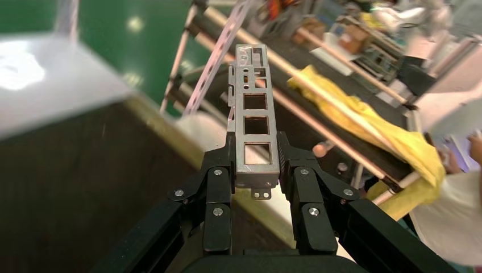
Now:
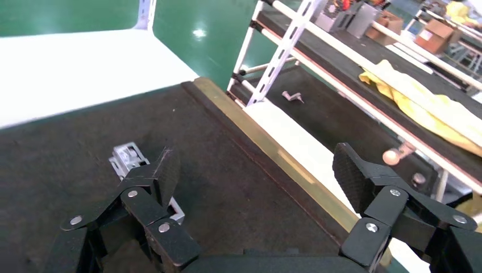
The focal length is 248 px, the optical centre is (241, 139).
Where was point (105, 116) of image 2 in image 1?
[26, 144]
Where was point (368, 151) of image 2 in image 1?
[300, 144]
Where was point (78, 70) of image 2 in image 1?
out of view
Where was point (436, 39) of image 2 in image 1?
[354, 42]
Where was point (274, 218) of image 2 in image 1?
hidden
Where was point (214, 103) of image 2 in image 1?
[147, 121]
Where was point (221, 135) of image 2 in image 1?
[155, 152]
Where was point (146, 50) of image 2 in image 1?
[71, 59]
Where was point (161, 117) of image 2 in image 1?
[91, 139]
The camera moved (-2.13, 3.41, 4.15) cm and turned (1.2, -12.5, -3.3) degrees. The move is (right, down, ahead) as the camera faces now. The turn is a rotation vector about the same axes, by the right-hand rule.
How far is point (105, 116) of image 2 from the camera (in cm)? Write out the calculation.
Match in image 1: (26, 144)
Lens distortion: small
Without the rotation = (26, 144) rotated by (-1.2, 12.5, 3.3) degrees = (107, 139)
Parallax in y = 139 - 116 = 23 px
Pixels from centre = 139 - 139 = 0 px
Depth = (focal length * move down - pixels from centre * move ahead) / parallax = (248 * 3.41 - 0 * 4.15) / 23 = (845.68 - 0) / 23 = 845.68 / 23 = 36.8 cm
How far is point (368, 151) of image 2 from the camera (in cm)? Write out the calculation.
Match in image 1: (300, 144)
Lens distortion: small
Without the rotation = (300, 144) rotated by (-1.2, 12.5, 3.3) degrees = (361, 155)
Parallax in x = 361 - 368 = -7 px, too small to triangulate
Estimated depth: about 130.2 cm
